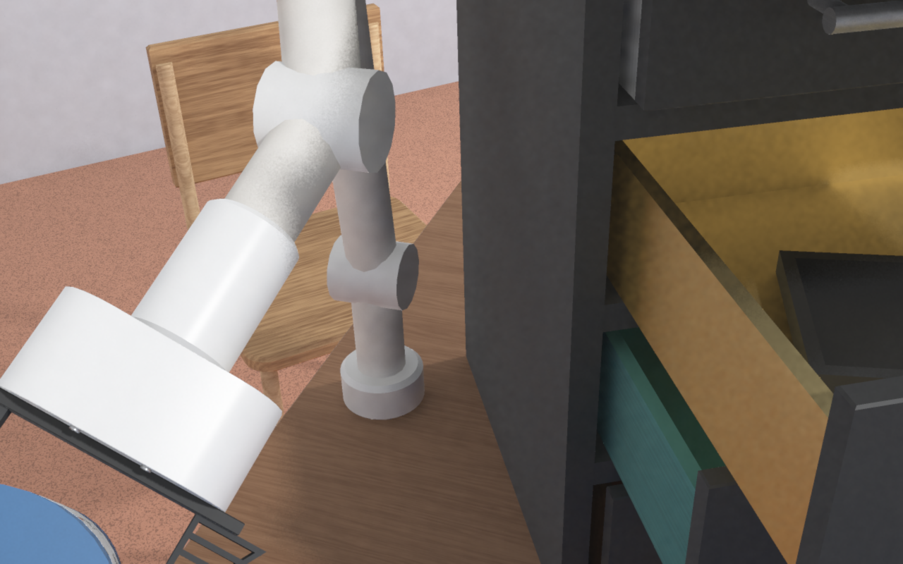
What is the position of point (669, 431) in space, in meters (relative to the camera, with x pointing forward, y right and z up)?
(0.496, 0.107, -0.073)

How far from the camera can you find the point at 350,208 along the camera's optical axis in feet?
2.366

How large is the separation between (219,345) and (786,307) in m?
0.279

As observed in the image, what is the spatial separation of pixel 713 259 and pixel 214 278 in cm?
21.8

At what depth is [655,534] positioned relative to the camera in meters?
0.527

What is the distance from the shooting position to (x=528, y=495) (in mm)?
698

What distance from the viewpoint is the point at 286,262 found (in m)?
0.477

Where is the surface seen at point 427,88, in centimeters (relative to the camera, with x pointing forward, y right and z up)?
(374.0, -8.8, 71.8)

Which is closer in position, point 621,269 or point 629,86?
point 629,86

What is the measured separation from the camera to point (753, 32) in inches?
17.58

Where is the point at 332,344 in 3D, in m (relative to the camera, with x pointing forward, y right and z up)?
(1.630, -0.192, -0.101)

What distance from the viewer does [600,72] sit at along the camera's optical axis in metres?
0.455

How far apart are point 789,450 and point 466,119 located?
432mm

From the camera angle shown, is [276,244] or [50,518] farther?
[276,244]

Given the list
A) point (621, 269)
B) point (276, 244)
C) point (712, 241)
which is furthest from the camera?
point (712, 241)

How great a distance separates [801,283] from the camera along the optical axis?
508 millimetres

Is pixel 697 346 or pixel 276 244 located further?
pixel 276 244

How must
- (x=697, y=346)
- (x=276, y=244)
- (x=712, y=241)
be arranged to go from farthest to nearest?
(x=712, y=241) → (x=276, y=244) → (x=697, y=346)

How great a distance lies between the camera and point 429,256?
103.8 centimetres

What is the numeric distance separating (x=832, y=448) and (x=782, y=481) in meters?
0.048

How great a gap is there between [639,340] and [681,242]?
0.250 metres

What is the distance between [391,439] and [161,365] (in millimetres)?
384

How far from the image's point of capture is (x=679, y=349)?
1.500 ft
